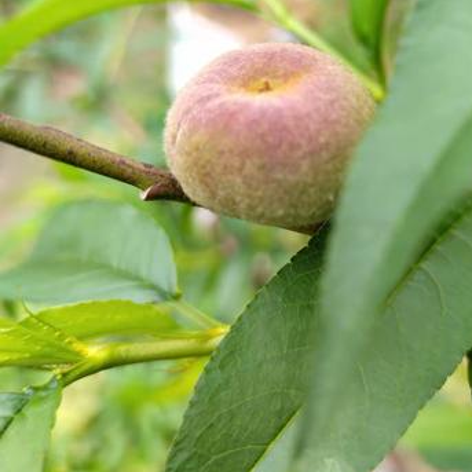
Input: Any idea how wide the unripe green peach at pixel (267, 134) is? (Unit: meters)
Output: 0.040
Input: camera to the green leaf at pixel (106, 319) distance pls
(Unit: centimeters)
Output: 30.2
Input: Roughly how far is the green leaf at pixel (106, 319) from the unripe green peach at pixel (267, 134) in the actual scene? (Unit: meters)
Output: 0.062
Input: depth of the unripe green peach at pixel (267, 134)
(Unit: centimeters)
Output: 26.9
